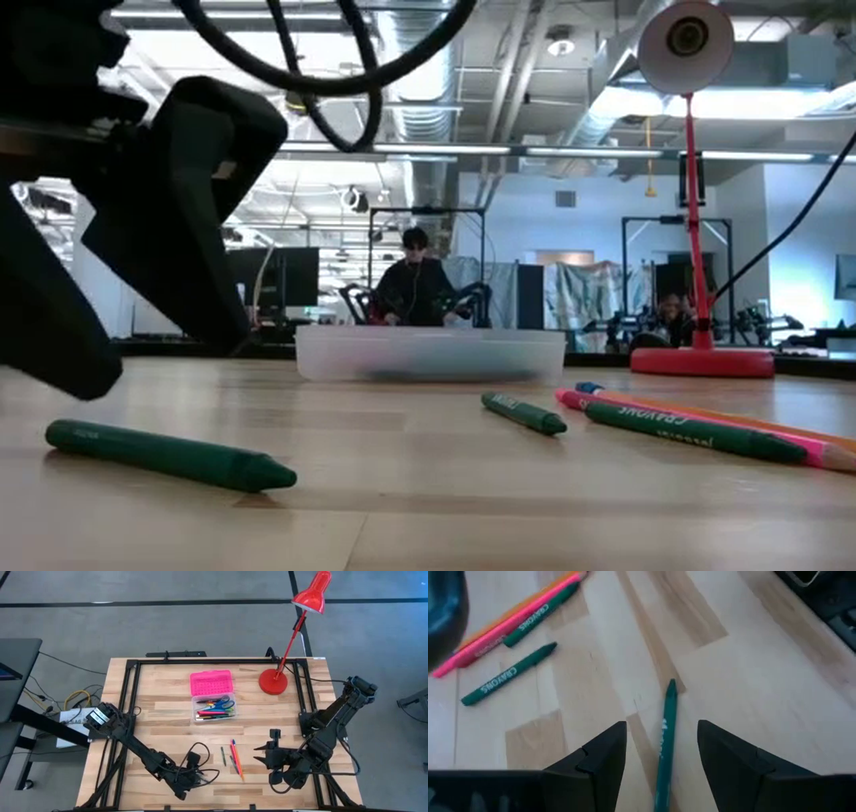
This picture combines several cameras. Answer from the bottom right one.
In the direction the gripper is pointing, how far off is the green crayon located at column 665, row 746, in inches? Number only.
0.4
